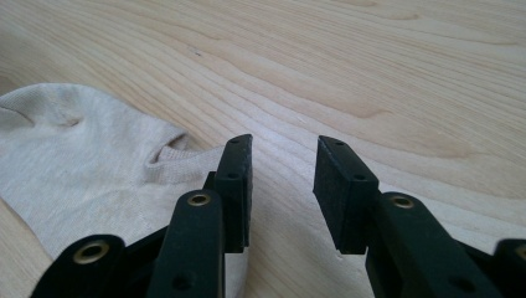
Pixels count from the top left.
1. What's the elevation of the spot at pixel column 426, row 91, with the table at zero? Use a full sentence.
Relative to the table, the height of the spot at pixel column 426, row 91 is 0.0 in.
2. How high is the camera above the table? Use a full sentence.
The camera is 5.3 in above the table.
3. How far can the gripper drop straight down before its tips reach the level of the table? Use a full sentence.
To bring its tips level with the table, the hand must descend 1.3 in.
